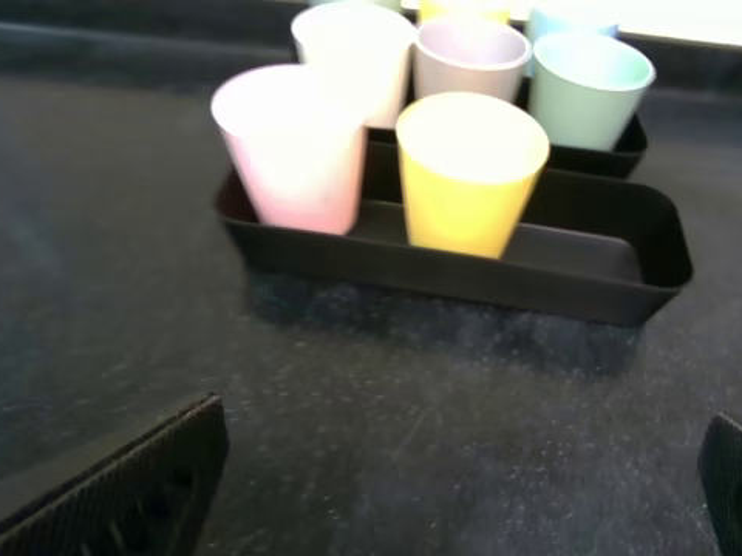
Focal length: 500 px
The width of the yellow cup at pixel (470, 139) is 69 mm.
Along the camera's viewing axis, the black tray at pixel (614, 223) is 343 mm out.
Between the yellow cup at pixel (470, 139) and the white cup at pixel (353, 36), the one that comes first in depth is the yellow cup.
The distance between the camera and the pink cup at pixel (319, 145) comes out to 254 mm.
